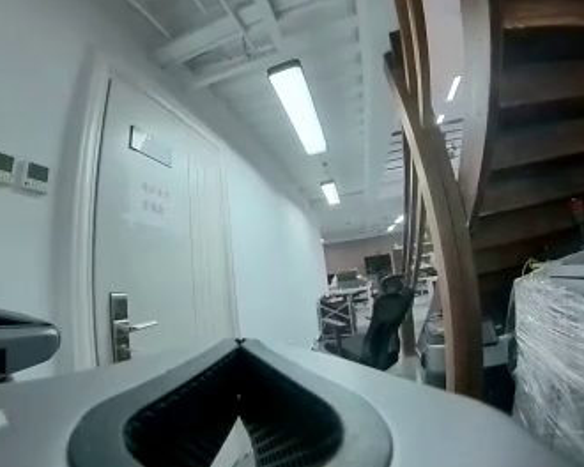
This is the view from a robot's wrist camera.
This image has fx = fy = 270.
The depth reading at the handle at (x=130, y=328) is 0.75 m.
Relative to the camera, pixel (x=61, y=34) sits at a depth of 0.53 m.
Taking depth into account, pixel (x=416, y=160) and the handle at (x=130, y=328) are 1.35 m apart.
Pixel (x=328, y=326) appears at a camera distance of 3.50 m.
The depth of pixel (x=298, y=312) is 2.65 m.
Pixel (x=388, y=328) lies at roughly 1.78 m from the camera.
